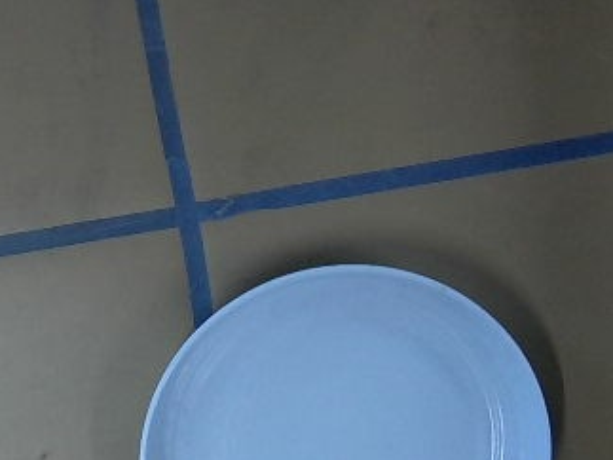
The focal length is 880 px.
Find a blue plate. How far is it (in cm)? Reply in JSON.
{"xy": [346, 438], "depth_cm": 44.5}
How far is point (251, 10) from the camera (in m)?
0.397
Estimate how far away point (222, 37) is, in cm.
40.0
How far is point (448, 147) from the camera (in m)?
0.412
